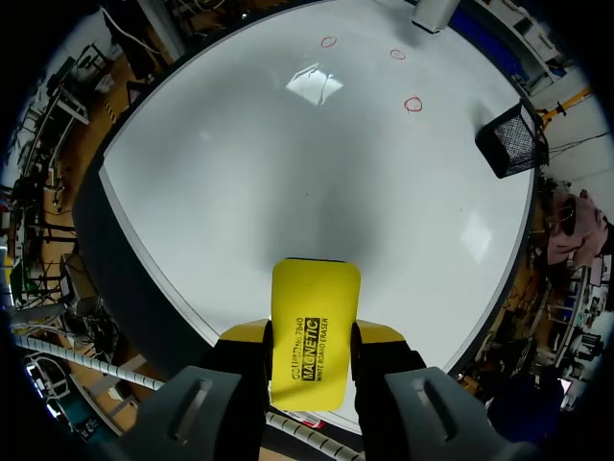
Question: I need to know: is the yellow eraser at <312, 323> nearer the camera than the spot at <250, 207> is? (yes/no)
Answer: Yes

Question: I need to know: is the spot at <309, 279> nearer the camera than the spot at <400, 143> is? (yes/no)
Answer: Yes

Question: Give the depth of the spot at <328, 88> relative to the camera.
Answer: Roughly 0.189 m

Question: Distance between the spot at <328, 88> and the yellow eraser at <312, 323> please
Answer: Roughly 0.234 m

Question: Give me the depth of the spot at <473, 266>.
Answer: Roughly 0.185 m

